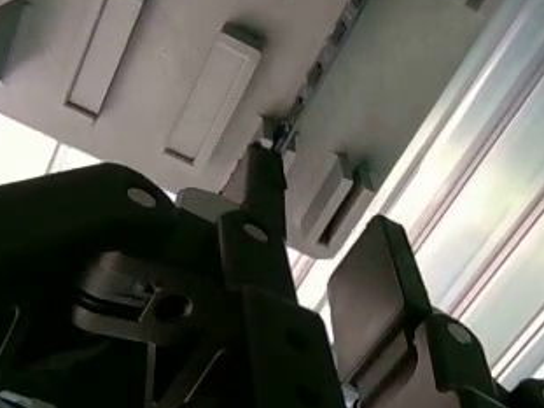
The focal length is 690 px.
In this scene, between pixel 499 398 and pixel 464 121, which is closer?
pixel 499 398

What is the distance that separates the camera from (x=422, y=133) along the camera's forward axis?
0.30 metres

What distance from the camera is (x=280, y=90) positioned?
0.28m

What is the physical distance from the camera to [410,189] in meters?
0.31

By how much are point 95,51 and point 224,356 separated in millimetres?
206

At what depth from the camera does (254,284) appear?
0.339 feet

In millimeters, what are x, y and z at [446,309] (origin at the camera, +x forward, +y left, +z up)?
(337, -86, -52)

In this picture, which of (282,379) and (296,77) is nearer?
(282,379)

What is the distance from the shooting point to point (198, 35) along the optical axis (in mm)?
275

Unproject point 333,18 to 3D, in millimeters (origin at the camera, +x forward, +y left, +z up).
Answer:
(272, -23, 70)

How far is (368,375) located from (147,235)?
5.2cm

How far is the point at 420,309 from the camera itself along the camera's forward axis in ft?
0.42

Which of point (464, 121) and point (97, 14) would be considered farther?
point (464, 121)

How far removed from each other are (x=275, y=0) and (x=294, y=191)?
0.258 feet

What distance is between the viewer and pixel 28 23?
0.899 ft

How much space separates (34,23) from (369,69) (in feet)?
0.43

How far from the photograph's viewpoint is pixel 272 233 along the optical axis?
120mm

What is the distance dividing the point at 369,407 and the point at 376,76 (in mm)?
182

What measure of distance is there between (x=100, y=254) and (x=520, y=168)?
24.5cm

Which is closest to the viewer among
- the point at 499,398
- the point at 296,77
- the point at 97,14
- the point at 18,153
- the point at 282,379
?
the point at 282,379

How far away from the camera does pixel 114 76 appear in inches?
10.95

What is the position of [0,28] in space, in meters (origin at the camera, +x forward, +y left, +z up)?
(0.253, 0.097, 0.062)

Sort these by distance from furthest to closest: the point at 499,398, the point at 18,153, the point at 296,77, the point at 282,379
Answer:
the point at 18,153
the point at 296,77
the point at 499,398
the point at 282,379
